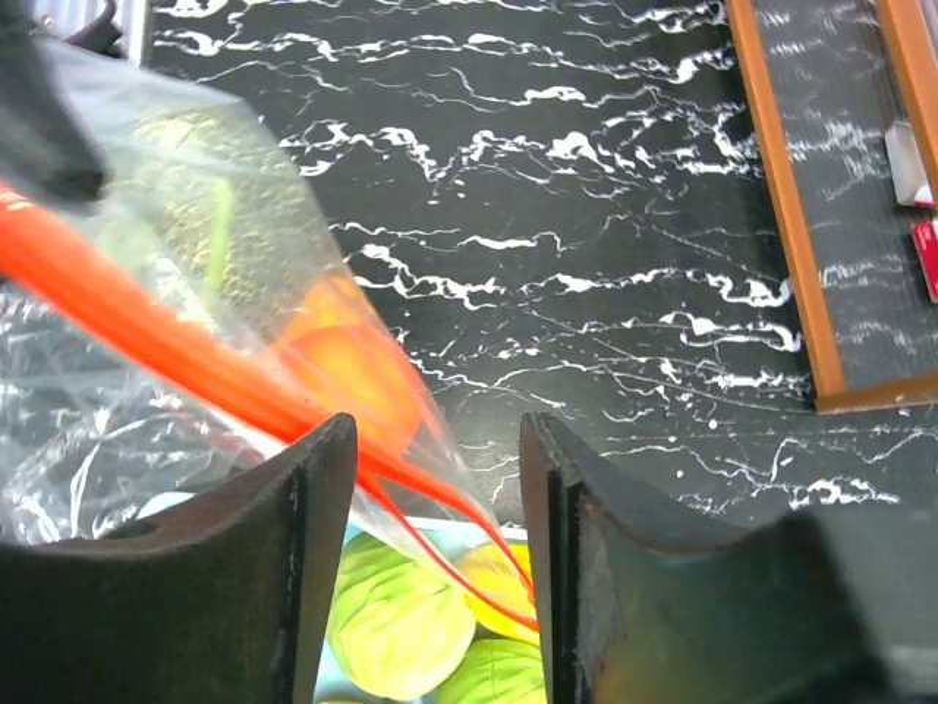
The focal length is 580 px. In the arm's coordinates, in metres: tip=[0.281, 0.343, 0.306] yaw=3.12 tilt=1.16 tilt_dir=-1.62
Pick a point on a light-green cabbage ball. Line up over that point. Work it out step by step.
Light-green cabbage ball: pixel (402, 624)
Where the gripper would land: (424, 487)
Error right in the picture: about -0.012 m
Error up in the picture: about -0.077 m
Picture right, in the arm's axes = (cos(yaw), sin(yaw)) = (cos(3.12), sin(3.12)) = (-1.000, 0.022)
Picture up, in the arm's axes = (-sin(yaw), cos(yaw)) = (-0.022, -1.000)
Move = error right * picture right + error up * picture up = -0.012 * (-1.000, 0.022) + (-0.077) * (-0.022, -1.000) = (0.014, 0.077) m
New position = tip + move = (0.281, 0.343) + (0.014, 0.077) = (0.295, 0.420) m
Length of the move = sqrt(0.014^2 + 0.077^2) = 0.078 m
Lined up before moving (within 0.02 m)? 0.078 >= 0.02, so no
